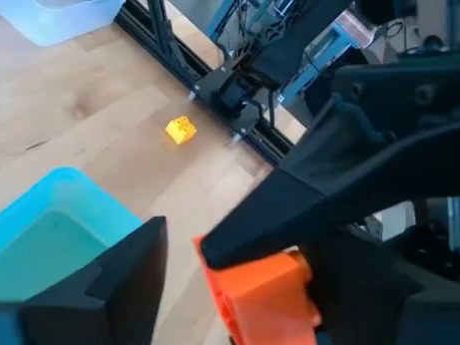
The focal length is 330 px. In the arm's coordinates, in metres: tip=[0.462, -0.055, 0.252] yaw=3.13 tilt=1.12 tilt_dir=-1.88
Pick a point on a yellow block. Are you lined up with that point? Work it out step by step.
Yellow block: pixel (180, 129)
Going straight down, the gripper lands at: (235, 236)
Error right in the image: about 0.082 m, after correcting for the viewing angle (in raw pixels, the point is left of the landing spot)
Error up in the image: about 0.317 m
Image right, in the arm's axes = (cos(yaw), sin(yaw)) = (cos(3.13), sin(3.13)) = (-1.000, 0.012)
Image up, in the arm's axes = (-sin(yaw), cos(yaw)) = (-0.012, -1.000)
Move = error right * image right + error up * image up = 0.082 * (-1.000, 0.012) + 0.317 * (-0.012, -1.000) = (-0.086, -0.316) m
Target = tip + move = (0.462, -0.055) + (-0.086, -0.316) = (0.376, -0.371) m
Distance to move = sqrt((-0.086)^2 + (-0.316)^2) = 0.327 m
Lined up (within 0.02 m)? 0.327 >= 0.02, so no
